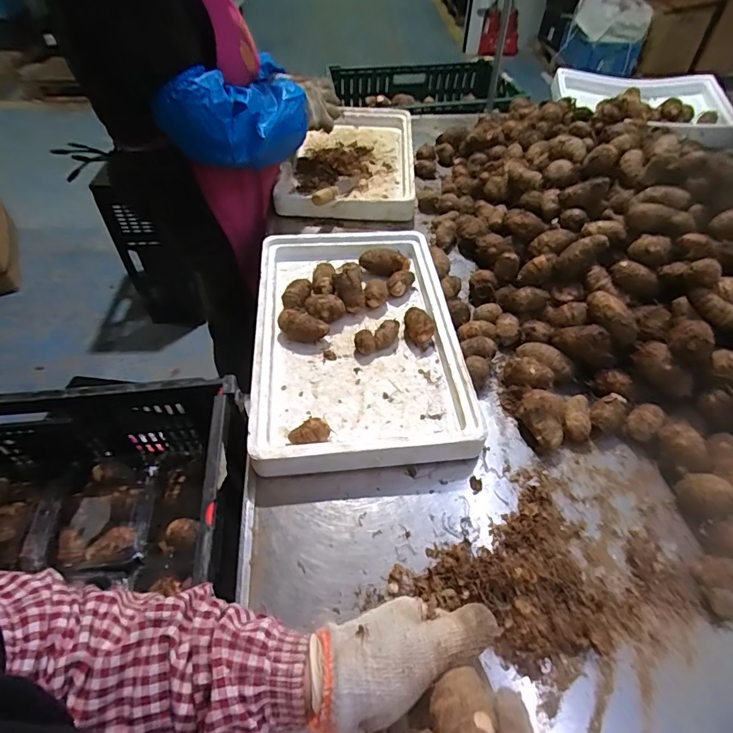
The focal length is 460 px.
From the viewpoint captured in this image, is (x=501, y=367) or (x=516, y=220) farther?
(x=516, y=220)

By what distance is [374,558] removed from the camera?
20.55 inches

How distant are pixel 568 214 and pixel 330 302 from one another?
432mm

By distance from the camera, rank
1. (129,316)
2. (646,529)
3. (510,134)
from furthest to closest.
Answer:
(129,316)
(510,134)
(646,529)

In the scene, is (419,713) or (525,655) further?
(525,655)

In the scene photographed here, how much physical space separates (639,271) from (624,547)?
0.393 m

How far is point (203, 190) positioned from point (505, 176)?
62.3 centimetres

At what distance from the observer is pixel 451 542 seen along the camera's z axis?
21.21 inches

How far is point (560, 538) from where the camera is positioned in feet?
1.769

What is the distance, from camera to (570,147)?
0.855m

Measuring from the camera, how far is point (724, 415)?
0.604 metres

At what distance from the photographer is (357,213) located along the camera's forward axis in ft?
3.227

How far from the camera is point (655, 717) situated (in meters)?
0.444

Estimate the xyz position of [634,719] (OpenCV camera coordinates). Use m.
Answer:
(0.256, 0.337, 0.441)

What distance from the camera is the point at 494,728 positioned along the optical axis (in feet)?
0.906

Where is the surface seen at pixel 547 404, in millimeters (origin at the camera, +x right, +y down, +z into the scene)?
(242, 50, 615)

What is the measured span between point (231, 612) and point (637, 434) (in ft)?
1.828

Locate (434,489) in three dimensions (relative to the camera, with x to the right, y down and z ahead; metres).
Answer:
(0.086, 0.155, 0.583)

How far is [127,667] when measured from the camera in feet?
0.965

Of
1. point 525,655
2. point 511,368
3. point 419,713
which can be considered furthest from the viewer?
point 511,368

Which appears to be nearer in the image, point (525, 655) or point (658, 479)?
point (525, 655)

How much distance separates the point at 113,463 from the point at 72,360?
4.627 feet

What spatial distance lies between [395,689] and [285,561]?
0.839 ft
